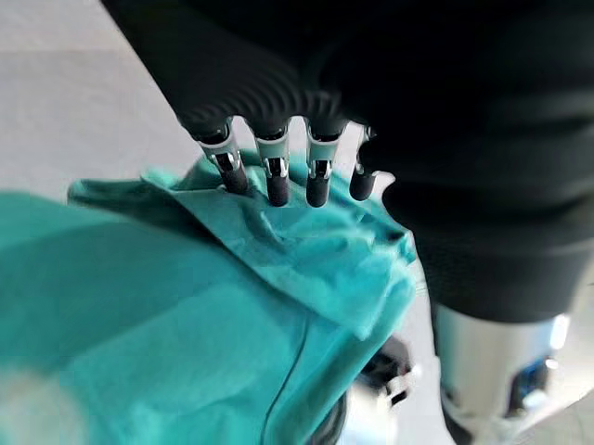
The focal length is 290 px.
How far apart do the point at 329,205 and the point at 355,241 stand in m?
0.032

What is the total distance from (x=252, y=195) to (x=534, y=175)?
0.144 m

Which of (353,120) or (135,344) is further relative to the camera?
(135,344)

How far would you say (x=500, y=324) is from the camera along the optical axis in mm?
67

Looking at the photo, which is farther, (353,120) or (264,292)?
(264,292)

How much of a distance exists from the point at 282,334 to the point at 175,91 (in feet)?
0.477

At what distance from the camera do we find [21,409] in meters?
0.125

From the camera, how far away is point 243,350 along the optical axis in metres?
0.176

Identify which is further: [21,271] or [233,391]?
[233,391]

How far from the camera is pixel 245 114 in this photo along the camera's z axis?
8.6 centimetres

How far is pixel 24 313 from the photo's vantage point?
5.32 inches

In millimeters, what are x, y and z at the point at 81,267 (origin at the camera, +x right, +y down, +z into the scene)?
(-115, 15, 151)

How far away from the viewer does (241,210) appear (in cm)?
17.3

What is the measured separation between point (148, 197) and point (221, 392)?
4.94 inches

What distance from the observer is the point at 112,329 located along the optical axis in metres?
0.149

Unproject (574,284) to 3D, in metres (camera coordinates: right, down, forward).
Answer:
(0.054, 0.009, 0.057)

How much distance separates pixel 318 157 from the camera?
0.132m

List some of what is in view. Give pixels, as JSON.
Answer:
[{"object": "teal cloth", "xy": [187, 315]}]
